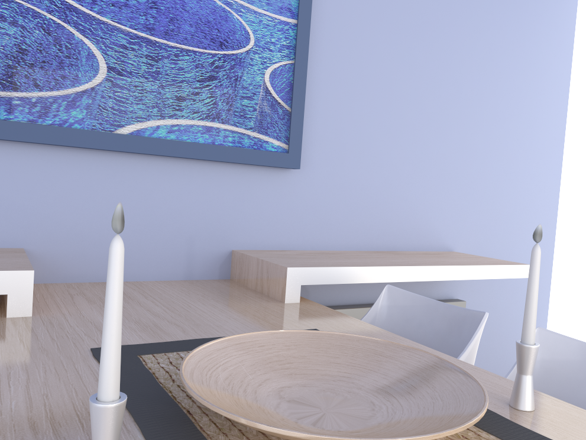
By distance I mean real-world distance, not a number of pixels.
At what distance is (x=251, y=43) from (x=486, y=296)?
193 cm

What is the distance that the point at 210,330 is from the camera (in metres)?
1.37

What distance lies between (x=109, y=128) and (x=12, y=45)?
376mm

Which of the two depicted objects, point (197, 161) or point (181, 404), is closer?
point (181, 404)

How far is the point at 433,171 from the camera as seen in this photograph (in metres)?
2.69

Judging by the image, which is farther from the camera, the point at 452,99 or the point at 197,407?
the point at 452,99

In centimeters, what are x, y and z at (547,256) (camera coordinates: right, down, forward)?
(157, 22, 323)

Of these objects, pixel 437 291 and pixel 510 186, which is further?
pixel 510 186

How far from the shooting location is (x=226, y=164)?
2117mm

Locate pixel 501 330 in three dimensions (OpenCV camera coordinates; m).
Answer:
(1.22, 0.65, 3.07)

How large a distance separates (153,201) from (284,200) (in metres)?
0.57

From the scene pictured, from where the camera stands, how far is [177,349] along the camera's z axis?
46.4 inches

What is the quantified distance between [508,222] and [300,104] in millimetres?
1552

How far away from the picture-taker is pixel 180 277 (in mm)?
2059

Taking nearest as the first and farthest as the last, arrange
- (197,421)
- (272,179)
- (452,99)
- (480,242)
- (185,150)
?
(197,421)
(185,150)
(272,179)
(452,99)
(480,242)

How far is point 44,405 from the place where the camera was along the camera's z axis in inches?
33.6

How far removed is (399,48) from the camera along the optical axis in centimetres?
252

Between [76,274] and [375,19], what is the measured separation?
171 cm

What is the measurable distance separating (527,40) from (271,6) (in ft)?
5.54

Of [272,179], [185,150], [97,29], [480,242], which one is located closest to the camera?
[97,29]

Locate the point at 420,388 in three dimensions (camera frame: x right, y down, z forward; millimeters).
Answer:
(223, 297, 922)

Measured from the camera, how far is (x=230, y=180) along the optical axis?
2131mm

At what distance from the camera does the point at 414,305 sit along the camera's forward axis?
1.79 meters
